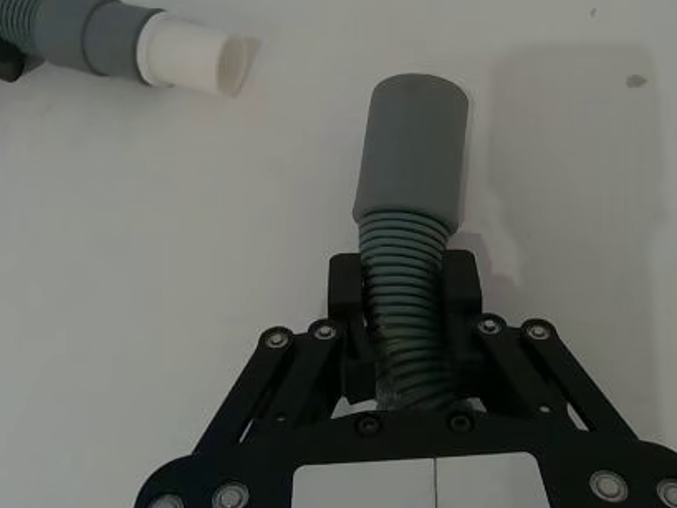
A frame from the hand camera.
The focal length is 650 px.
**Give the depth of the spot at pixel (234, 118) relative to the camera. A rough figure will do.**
0.20 meters

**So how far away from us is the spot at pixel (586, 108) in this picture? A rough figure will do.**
0.17 meters

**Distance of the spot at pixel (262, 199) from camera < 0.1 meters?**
No

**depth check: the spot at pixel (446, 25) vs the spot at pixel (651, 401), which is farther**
The spot at pixel (446, 25)

